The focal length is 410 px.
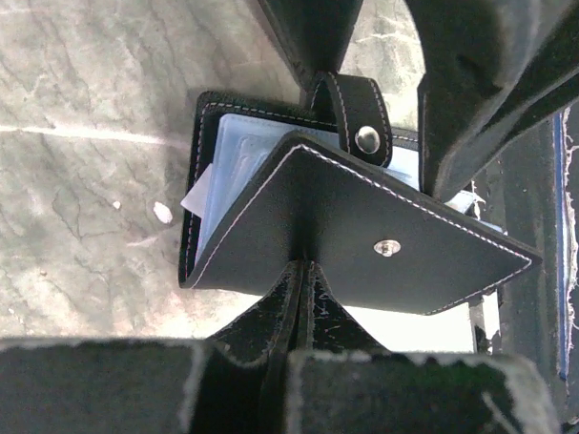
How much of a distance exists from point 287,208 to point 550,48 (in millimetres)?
77

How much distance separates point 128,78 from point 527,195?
0.205 m

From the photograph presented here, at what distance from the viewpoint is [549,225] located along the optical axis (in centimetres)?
23.1

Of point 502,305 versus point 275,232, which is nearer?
point 275,232

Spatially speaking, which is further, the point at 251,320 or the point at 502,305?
the point at 502,305

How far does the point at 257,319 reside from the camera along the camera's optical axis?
0.091m

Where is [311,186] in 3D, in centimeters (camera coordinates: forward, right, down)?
(11.7, 0.6, -0.9)

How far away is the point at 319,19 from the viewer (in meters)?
0.136

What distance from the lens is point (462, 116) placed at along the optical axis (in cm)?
7.7

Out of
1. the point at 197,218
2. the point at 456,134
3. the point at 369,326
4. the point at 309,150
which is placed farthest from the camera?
the point at 369,326

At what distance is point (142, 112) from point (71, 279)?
64 millimetres

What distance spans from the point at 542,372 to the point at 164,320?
0.246 meters

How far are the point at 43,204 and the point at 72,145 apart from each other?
0.022 meters

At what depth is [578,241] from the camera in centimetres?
23.8

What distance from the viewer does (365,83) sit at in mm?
148

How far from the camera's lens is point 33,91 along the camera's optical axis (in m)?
0.134

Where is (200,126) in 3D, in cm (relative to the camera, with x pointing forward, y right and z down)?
(14.8, -3.1, -3.2)

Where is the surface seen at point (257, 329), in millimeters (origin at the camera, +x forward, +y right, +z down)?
(85, -7, 23)

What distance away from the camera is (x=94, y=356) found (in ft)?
0.112

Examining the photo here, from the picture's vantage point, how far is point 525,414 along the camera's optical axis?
0.094ft

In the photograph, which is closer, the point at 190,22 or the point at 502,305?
the point at 190,22

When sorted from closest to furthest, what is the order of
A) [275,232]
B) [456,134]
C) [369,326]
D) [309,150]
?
1. [456,134]
2. [309,150]
3. [275,232]
4. [369,326]

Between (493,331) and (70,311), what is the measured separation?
0.218 meters
